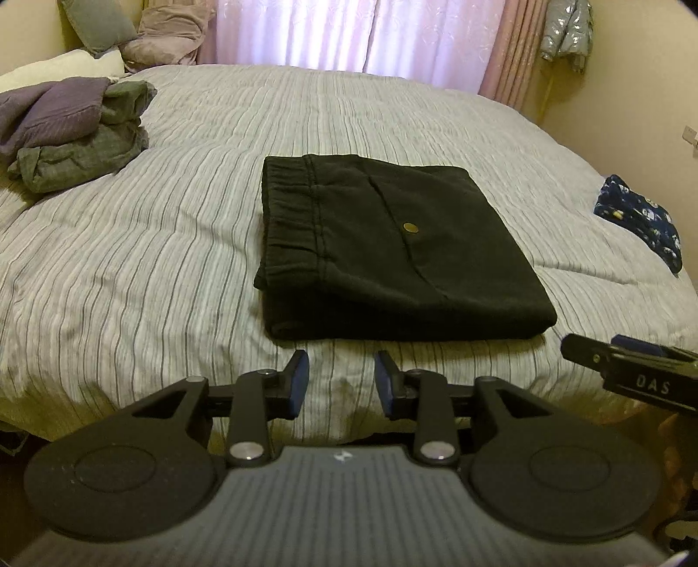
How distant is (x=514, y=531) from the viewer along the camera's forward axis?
3.5cm

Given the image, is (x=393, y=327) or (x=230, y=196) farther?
(x=230, y=196)

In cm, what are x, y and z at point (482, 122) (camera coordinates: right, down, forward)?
(49.5, -56.0, 99.5)

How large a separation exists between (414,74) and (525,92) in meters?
0.900

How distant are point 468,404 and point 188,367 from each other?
8.47 inches

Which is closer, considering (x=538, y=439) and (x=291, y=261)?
(x=538, y=439)

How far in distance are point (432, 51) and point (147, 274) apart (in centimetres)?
218.6

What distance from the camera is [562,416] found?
0.061 m

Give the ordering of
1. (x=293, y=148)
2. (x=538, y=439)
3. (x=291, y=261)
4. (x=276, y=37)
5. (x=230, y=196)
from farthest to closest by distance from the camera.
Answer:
(x=276, y=37) → (x=293, y=148) → (x=230, y=196) → (x=291, y=261) → (x=538, y=439)

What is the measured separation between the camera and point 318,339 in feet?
0.846

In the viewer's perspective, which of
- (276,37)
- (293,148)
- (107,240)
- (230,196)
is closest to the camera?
(107,240)

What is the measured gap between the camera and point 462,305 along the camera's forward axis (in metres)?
0.254

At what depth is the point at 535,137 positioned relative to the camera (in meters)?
1.038

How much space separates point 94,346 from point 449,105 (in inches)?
51.23

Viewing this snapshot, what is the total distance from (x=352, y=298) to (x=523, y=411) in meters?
0.171

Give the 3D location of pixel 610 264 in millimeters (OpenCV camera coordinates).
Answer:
(490, -25, 446)

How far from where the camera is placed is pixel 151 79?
2.989 ft

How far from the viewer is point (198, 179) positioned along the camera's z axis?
395 millimetres

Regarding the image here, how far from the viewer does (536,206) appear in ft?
1.743

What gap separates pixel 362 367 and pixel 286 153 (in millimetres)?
436

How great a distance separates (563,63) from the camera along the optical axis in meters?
1.580

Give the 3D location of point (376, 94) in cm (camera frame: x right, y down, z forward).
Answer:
(11.2, -64.7, 100.9)

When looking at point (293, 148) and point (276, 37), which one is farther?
point (276, 37)
